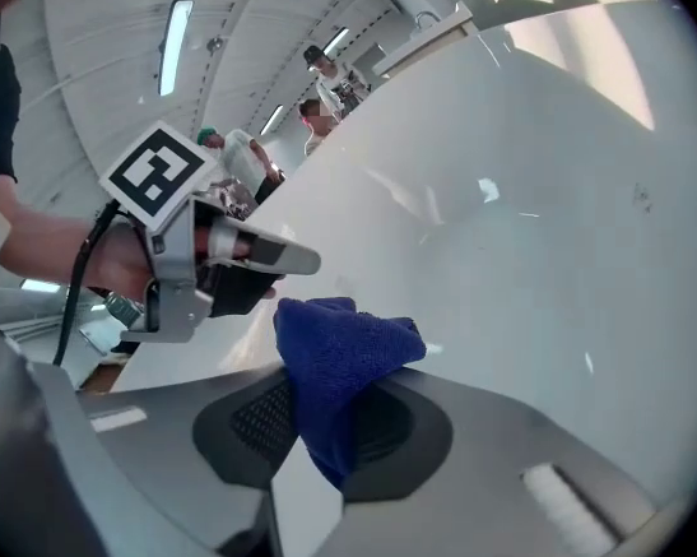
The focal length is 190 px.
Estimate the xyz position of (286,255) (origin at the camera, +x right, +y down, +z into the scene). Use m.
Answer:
(-0.053, -0.019, 0.158)

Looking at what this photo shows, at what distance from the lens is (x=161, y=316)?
4.23 inches

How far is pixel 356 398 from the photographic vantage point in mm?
80

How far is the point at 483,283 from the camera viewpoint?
429 millimetres

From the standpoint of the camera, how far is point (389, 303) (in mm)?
487

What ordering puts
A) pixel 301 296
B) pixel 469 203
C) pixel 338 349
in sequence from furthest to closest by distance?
pixel 469 203
pixel 301 296
pixel 338 349

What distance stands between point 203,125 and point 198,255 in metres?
4.306

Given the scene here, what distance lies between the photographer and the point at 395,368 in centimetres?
8.5

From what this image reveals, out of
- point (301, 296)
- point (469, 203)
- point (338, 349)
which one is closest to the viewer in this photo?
point (338, 349)

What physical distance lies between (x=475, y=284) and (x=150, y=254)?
0.573 m

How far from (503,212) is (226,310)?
0.673 meters

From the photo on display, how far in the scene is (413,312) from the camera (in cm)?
52.9

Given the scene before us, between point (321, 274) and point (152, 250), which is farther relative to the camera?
point (321, 274)

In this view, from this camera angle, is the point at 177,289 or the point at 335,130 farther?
the point at 335,130

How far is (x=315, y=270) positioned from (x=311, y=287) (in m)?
0.185

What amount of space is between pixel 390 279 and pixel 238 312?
1.322 feet

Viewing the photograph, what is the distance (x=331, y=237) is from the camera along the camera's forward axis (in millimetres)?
434

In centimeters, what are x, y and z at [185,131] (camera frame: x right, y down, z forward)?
(-297.1, -269.5, 223.7)

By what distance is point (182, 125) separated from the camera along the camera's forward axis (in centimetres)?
203.3

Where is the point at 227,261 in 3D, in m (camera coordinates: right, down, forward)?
(-0.095, -0.012, 0.134)

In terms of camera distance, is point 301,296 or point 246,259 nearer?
point 246,259

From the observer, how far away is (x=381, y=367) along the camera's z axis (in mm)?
81

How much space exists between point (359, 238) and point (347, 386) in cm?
43.8
